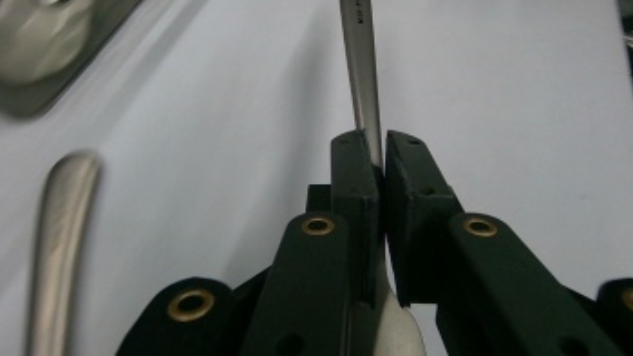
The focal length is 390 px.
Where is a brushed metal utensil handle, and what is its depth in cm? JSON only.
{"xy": [73, 179], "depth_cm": 14.6}
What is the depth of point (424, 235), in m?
0.077
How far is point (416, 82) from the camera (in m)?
0.197
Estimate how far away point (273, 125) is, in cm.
17.5
